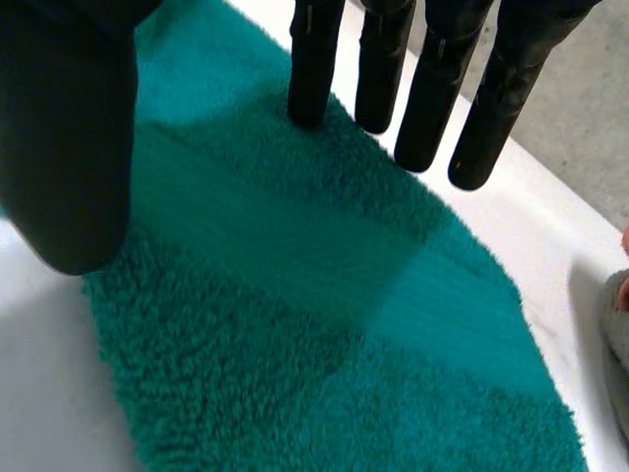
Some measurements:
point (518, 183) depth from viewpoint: 44 cm
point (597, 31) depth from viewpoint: 51 cm
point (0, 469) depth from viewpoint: 9 cm
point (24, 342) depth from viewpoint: 11 cm
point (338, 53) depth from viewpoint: 41 cm
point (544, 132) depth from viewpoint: 56 cm
